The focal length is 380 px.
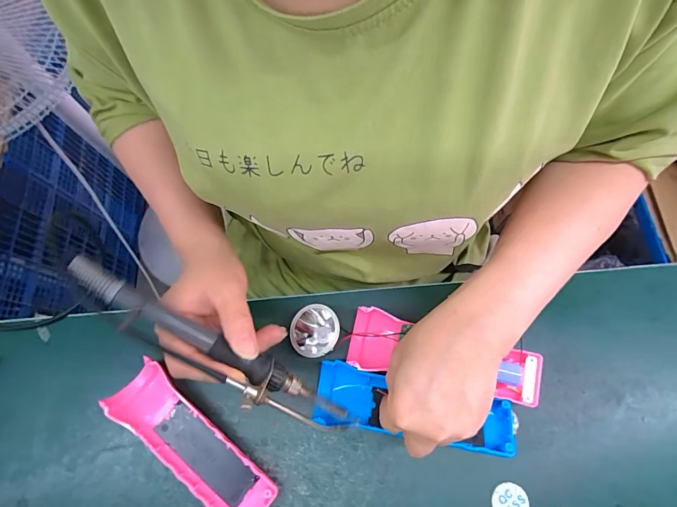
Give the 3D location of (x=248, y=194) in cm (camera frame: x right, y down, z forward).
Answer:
(-5.7, -3.7, 24.0)

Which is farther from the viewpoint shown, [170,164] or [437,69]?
[170,164]

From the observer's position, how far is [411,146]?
0.205m

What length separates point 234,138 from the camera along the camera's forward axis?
21.9 centimetres

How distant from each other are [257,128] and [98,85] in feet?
0.665

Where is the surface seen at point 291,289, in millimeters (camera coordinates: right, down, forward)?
(-53, 40, 427)

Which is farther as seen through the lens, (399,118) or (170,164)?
(170,164)

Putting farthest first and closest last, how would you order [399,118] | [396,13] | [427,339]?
[427,339]
[399,118]
[396,13]

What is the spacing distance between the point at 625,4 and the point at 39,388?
1.618 feet

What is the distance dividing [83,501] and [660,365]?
1.624 ft

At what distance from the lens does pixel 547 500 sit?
29.5 centimetres

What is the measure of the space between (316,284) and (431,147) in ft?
0.801

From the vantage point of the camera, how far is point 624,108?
0.243 metres

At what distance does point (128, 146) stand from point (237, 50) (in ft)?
0.632

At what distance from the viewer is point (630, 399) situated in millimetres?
316

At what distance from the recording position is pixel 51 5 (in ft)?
0.781

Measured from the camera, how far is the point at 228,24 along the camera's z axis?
0.188 meters

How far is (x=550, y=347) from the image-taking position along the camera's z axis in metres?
0.336

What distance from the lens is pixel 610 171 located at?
27.1cm

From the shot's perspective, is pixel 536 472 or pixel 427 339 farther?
pixel 536 472

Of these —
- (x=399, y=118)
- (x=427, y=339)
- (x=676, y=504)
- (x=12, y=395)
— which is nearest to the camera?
(x=399, y=118)

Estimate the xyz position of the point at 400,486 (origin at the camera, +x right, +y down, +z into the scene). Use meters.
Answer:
(0.049, 0.185, 0.301)

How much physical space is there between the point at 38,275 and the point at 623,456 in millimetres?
997
